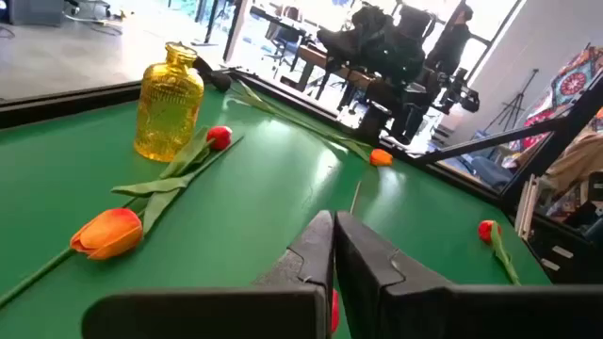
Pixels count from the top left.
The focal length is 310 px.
**Question:** Is the yellow vase at (x=172, y=83) inside a full-height crop that spans from the image's right edge to the gripper?
A: yes
B: no
**Answer:** B

**Question:** If the arm is centered on the red tulip at (x=219, y=133) and needs to be centered on the orange tulip at (x=109, y=234), does it move left or right in the camera view?
A: right
B: left
**Answer:** B

**Question:** A tool is carried from the orange tulip at (x=109, y=234) straight over to the red tulip at (x=219, y=133). Does it head right or left in the picture?
A: left
B: right
**Answer:** B

**Question:** Flicking between left and right images of a stereo camera here, which would appear to jump more: the orange tulip at (x=109, y=234) or the red tulip at (x=219, y=133)?
A: the red tulip
B: the orange tulip
**Answer:** B

**Question:** Which has less clearance from the photo's bottom edge, the orange tulip at (x=109, y=234) or the yellow vase at (x=172, y=83)?
A: the orange tulip
B: the yellow vase
**Answer:** A

